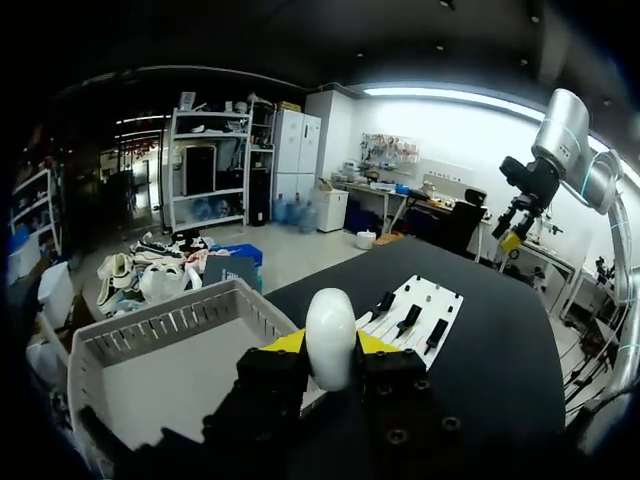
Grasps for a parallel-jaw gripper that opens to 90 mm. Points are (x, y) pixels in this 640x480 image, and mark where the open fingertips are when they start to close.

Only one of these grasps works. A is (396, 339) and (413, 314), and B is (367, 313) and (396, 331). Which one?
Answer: A

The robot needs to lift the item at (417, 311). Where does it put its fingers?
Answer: [[397, 321], [415, 331]]

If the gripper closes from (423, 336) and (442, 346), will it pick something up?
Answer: Yes

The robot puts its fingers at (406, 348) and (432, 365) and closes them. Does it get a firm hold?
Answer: No

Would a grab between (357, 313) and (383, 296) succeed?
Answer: No

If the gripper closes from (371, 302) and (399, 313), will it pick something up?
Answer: Yes

